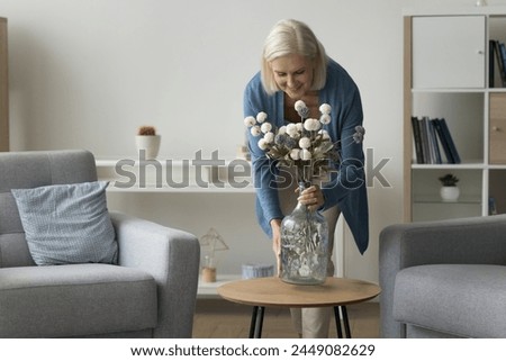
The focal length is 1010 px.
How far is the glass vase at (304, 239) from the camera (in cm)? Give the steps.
Edge pixels: (303, 204), (301, 284)
Actual size: about 24.6 cm
Size in pixels = sqrt((303 - 301)^2 + (284 - 204)^2) = 80 px
Distance from the camera = focal length * actual size / size in pixels = 1010 * 24.6 / 80 = 310.6 cm
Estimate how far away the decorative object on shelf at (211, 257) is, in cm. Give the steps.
Edge pixels: (212, 227), (214, 282)
Actual size: about 29.4 cm
Size in pixels = sqrt((214 - 212)^2 + (282 - 227)^2) = 55 px
Distance from the camera = focal length * actual size / size in pixels = 1010 * 29.4 / 55 = 539.9 cm
